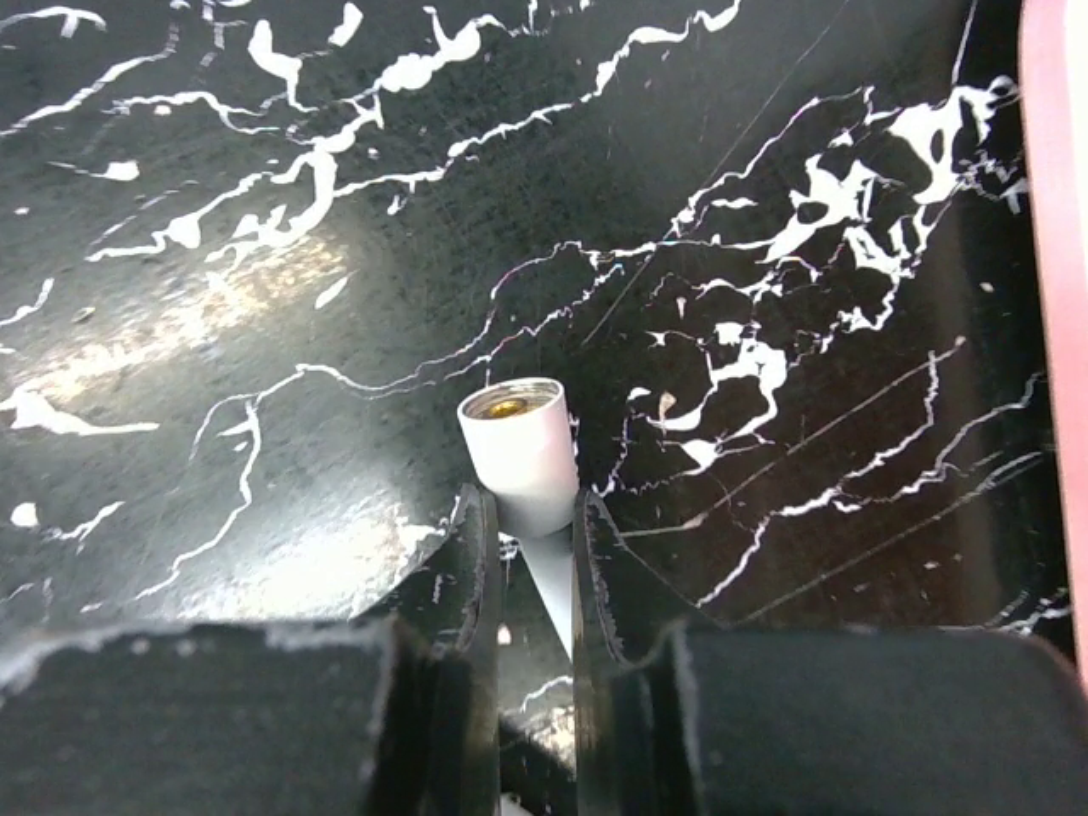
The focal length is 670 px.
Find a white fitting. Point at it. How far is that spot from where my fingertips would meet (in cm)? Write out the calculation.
Where the fingertips would meet: pixel (542, 502), depth ≈ 14.9 cm
White fitting: pixel (515, 425), depth ≈ 13.3 cm
Ahead = object depth - fingertip depth = 13.3 - 14.9 = -1.6 cm
Right of the fingertips ≈ -0.5 cm
Down from the fingertips ≈ -1.7 cm
Total distance = √(ahead² + right² + down²) = √((-1.6)² + (-0.5)² + (-1.7)²) = 2.4 cm
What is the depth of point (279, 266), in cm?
17.1
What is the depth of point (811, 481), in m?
0.19
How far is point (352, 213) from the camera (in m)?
0.17
